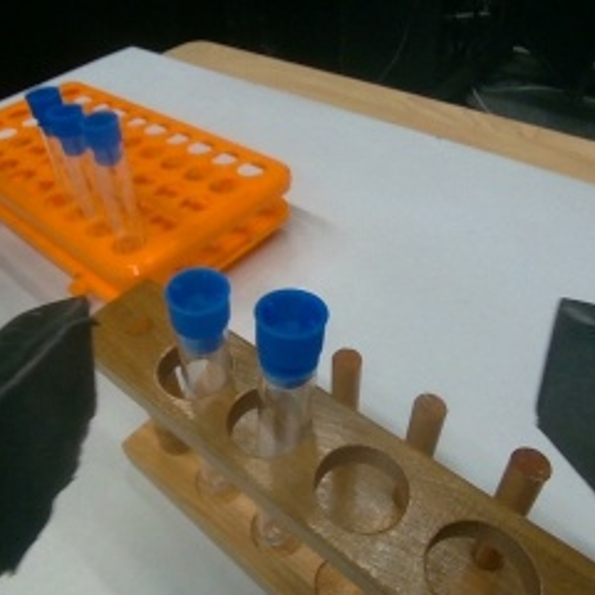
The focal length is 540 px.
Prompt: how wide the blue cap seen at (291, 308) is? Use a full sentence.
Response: To grasp the blue cap seen at (291, 308), the gripper must open about 1.4 centimetres.

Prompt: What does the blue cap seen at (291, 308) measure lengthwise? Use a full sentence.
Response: Taking its longest dimension, the blue cap seen at (291, 308) measures about 2.2 centimetres.

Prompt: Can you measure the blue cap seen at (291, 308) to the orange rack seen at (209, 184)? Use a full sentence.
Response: The blue cap seen at (291, 308) and the orange rack seen at (209, 184) are 19.9 centimetres apart.

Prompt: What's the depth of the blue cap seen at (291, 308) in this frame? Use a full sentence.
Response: The camera depth at the blue cap seen at (291, 308) is 12.3 centimetres.

